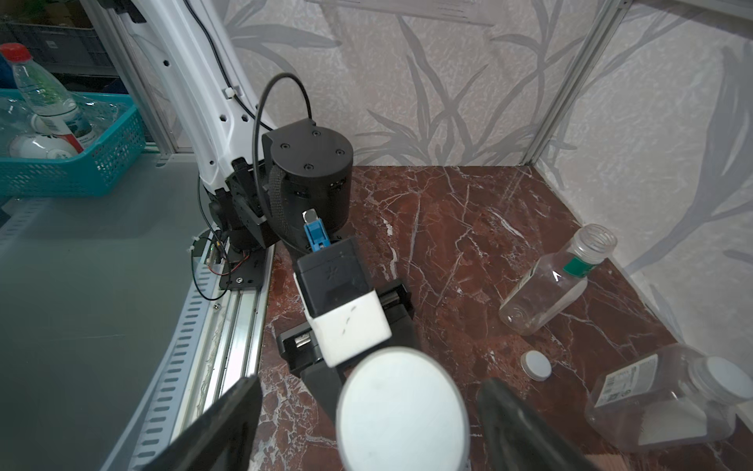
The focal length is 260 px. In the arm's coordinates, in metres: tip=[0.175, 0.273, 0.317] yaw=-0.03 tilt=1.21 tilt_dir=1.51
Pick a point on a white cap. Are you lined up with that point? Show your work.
White cap: at (537, 367)
Going straight down, the gripper lands at: (369, 388)
Offset right in the image ≈ 0.284 m
Offset up in the image ≈ 0.114 m
Image right, in the arm's axes = (cos(yaw), sin(yaw)) = (cos(-0.03), sin(-0.03)) = (1.000, -0.030)
Image up, in the arm's axes = (-sin(yaw), cos(yaw)) = (0.030, 1.000)
Move = offset right * image right + offset up * image up = 0.284 * (1.000, -0.030) + 0.114 * (0.030, 1.000) = (0.287, 0.105) m
Target = tip + move = (0.175, 0.273) + (0.287, 0.105) = (0.462, 0.378) m
Length of the move = sqrt(0.287^2 + 0.105^2) = 0.306 m
Lined up (within 0.02 m)? 0.306 >= 0.02, so no
